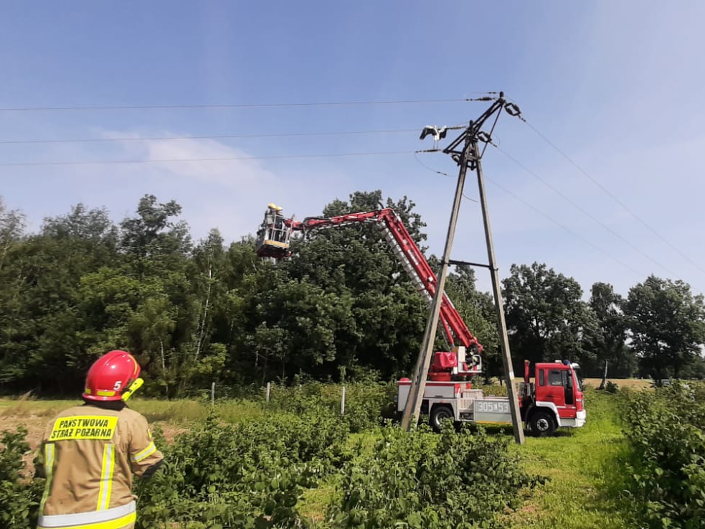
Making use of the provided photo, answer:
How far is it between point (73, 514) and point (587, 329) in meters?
54.8

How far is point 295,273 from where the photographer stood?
34.1 metres

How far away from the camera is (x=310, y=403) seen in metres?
15.7

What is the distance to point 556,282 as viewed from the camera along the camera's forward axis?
52.5 metres

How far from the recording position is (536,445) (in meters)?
12.1

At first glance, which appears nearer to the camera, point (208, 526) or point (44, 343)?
point (208, 526)

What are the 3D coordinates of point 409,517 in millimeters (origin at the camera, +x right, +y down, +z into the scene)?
(398, 1696, 3327)

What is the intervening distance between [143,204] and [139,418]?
1946 inches

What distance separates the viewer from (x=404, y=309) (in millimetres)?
32062

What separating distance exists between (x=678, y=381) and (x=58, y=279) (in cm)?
4062

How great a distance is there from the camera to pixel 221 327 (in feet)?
118

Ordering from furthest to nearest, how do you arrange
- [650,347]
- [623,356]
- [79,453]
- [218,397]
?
1. [623,356]
2. [650,347]
3. [218,397]
4. [79,453]

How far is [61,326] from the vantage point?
35.6 meters

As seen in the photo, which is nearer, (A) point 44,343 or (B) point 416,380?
(B) point 416,380

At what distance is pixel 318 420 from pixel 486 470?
3.80 metres

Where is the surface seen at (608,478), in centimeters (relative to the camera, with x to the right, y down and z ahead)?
(426, 357, 777)

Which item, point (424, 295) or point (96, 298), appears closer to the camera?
point (424, 295)

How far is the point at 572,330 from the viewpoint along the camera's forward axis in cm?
5075

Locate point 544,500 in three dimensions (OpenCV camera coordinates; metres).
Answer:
(2.78, 3.41, 6.86)

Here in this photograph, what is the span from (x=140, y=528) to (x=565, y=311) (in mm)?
52595

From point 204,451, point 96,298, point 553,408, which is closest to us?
point 204,451

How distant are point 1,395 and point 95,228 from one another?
21623mm

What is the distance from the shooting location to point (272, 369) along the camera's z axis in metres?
33.9
